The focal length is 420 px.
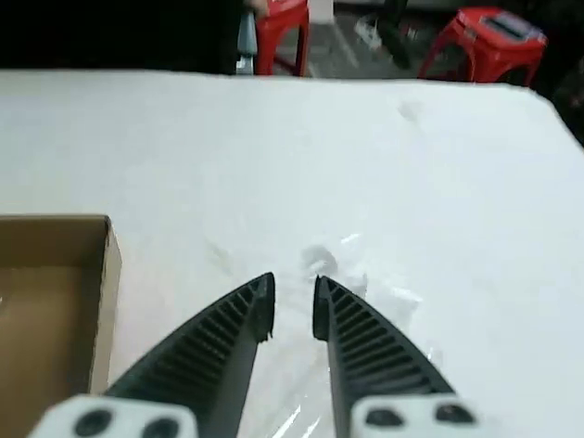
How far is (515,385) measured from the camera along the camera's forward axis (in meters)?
0.30

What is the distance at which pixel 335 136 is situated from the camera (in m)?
0.43

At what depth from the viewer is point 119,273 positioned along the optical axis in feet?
0.97

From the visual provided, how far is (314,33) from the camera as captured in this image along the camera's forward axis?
1966 millimetres

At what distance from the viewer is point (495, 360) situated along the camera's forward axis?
309mm

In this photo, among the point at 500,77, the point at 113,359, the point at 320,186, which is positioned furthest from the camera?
the point at 500,77

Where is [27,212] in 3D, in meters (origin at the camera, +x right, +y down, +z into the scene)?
(-0.201, -0.005, 0.319)

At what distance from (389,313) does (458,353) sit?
54mm

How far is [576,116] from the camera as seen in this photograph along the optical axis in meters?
1.35

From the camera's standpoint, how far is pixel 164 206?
0.34 metres

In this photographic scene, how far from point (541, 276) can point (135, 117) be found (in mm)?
395

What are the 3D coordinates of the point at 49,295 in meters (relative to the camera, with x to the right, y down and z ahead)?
(-0.164, 0.052, 0.284)

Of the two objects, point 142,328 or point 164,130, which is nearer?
point 142,328

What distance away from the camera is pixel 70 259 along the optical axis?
29.0 cm

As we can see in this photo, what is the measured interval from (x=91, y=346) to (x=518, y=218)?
379 millimetres

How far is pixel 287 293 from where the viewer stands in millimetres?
315

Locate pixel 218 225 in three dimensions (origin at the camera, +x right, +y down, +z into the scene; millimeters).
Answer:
(-60, 6, 341)

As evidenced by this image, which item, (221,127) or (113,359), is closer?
(113,359)

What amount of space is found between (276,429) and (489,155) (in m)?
0.36

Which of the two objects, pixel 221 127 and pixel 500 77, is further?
pixel 500 77

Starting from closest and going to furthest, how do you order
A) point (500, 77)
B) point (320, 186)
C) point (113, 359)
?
point (113, 359), point (320, 186), point (500, 77)

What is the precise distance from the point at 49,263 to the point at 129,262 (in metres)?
0.05

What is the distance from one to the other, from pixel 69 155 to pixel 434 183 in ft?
1.10
